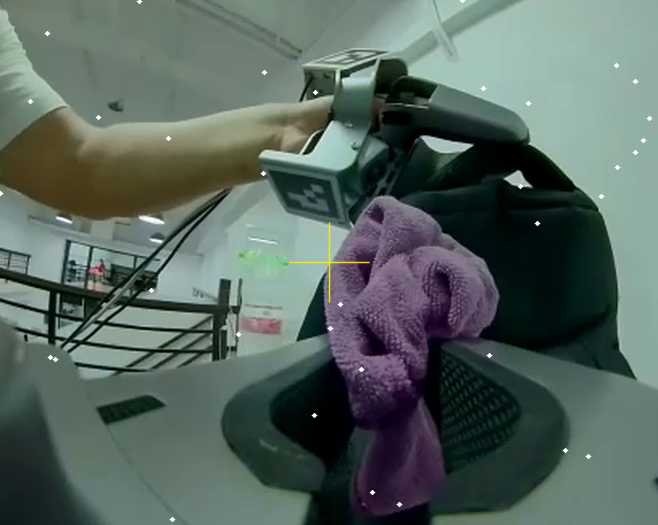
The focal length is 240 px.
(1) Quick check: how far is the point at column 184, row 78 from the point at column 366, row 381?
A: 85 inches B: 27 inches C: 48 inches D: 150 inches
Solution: D: 150 inches
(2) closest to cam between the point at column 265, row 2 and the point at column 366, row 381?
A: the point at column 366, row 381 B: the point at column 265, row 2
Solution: A: the point at column 366, row 381
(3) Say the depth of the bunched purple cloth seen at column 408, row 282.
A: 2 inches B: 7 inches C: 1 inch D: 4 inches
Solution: D: 4 inches
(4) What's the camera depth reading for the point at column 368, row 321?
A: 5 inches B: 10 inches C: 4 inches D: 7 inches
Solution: C: 4 inches
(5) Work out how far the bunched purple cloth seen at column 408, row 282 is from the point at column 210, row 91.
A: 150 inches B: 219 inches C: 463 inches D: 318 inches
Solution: A: 150 inches
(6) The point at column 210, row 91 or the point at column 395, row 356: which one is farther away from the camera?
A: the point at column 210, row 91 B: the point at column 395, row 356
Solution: A: the point at column 210, row 91
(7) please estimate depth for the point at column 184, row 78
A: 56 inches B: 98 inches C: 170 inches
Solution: B: 98 inches
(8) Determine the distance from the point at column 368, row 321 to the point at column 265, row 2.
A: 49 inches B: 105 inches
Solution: B: 105 inches
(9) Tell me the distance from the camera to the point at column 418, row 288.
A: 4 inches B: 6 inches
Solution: A: 4 inches
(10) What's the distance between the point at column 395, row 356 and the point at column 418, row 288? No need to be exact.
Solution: 1 inch
